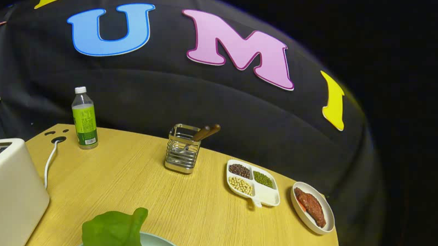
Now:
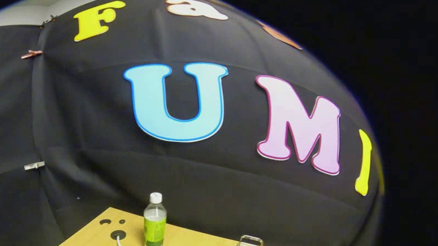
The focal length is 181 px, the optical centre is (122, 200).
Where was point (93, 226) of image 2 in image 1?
[39, 137]
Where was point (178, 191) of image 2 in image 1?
[116, 99]
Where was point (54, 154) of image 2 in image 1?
[8, 89]
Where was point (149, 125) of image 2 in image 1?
[84, 48]
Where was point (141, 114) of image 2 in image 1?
[79, 42]
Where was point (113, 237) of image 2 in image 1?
[53, 141]
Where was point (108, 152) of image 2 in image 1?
[53, 77]
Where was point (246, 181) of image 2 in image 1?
[182, 83]
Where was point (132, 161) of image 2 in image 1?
[73, 80]
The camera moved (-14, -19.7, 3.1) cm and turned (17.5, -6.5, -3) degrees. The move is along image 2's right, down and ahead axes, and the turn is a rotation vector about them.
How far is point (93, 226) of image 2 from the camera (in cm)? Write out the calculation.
Same point in image 1: (39, 137)
Lens distortion: too large to triangulate
Estimated depth ≈ 68.3 cm
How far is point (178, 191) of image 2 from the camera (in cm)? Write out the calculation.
Same point in image 1: (116, 99)
Lens distortion: too large to triangulate
Estimated depth ≈ 63.7 cm
